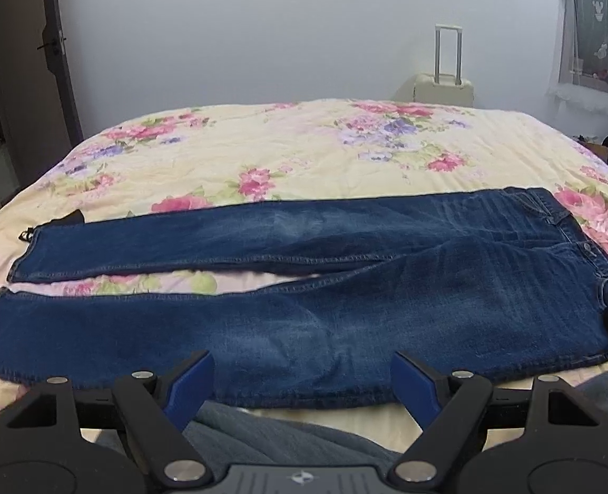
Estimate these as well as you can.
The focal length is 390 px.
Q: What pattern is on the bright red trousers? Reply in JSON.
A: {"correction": "the trousers are blue, not red", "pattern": "none, plain denim"}
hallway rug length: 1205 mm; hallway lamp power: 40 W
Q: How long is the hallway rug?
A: The hallway rug is 1205 mm long.
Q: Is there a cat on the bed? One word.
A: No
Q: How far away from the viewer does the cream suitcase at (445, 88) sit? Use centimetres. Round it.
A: About 191 centimetres.
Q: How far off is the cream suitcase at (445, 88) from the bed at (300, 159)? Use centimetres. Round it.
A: About 147 centimetres.
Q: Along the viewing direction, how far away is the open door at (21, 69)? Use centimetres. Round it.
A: About 177 centimetres.
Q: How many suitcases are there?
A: There is one suitcase.
